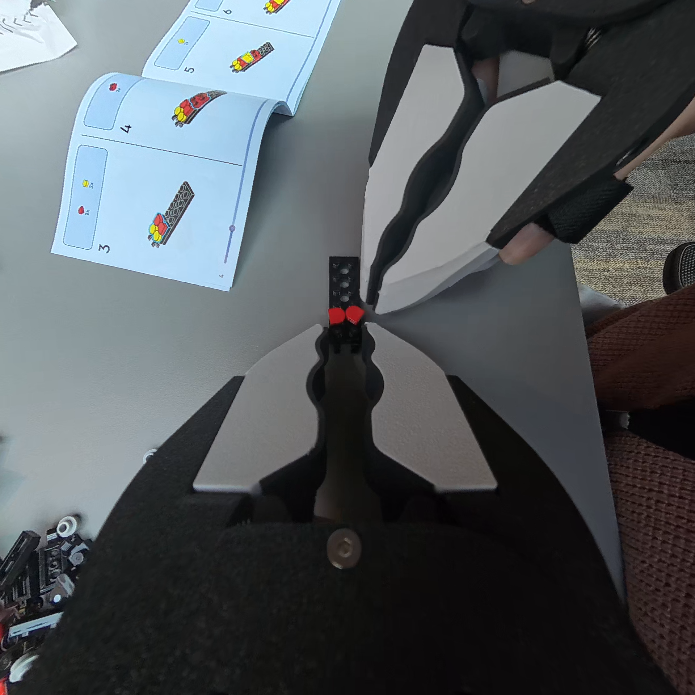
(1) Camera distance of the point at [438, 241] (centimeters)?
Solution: It's about 10.5 centimeters away.
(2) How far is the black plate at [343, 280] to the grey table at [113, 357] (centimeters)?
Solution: I get 12.2 centimeters.
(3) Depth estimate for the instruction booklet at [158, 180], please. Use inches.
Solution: That's 6.1 inches.
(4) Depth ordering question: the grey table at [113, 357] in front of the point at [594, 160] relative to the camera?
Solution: no
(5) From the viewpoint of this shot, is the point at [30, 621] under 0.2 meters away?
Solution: yes
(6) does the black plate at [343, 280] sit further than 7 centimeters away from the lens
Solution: yes
